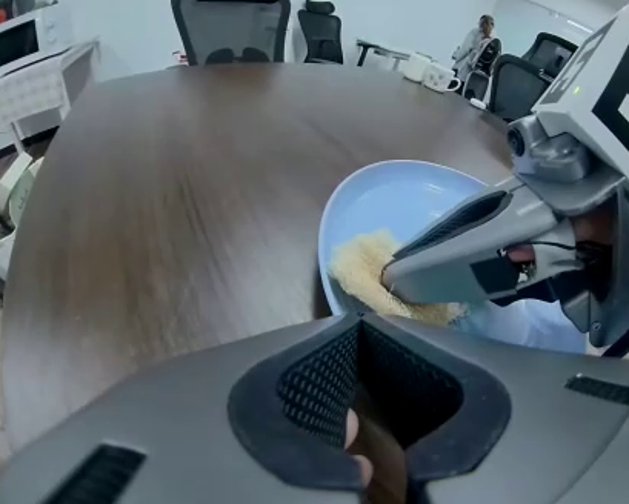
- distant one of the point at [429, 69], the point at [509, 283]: point at [429, 69]
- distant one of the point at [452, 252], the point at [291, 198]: point at [291, 198]
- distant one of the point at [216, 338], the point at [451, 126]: point at [451, 126]
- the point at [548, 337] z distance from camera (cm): 15
